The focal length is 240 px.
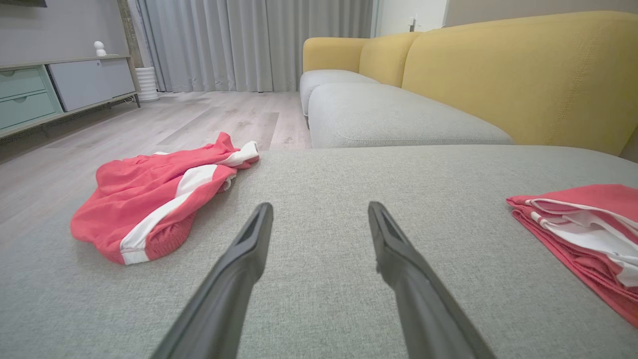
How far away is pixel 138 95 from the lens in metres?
2.595

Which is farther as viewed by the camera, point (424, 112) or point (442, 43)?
point (442, 43)

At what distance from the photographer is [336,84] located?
139.1 cm

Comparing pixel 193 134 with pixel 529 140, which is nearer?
pixel 529 140

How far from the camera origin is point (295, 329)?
16.8 cm

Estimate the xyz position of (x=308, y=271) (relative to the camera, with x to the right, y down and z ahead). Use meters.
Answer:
(-0.009, 0.068, 0.205)

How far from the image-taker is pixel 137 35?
287.8 centimetres

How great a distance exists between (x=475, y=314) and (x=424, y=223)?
0.097 meters

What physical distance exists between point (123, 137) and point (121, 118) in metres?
0.645

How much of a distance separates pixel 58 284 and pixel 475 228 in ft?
1.275

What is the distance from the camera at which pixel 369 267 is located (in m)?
0.209

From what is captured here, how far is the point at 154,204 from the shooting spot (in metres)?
0.242

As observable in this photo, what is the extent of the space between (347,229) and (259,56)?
3657 mm

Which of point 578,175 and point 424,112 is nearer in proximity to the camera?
point 578,175

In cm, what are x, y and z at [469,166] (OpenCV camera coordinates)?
(23.3, -3.8, 37.5)

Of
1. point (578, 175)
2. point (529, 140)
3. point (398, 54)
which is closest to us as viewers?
point (578, 175)

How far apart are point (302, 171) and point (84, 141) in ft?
6.575

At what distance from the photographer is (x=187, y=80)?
3.343 m

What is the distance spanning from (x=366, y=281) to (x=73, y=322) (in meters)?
0.221

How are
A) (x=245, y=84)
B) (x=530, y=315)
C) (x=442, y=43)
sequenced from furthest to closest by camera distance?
1. (x=245, y=84)
2. (x=442, y=43)
3. (x=530, y=315)

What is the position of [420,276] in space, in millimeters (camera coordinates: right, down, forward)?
(29, 25, 70)

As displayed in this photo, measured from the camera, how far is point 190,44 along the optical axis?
10.285 ft

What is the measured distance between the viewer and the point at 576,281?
198 mm
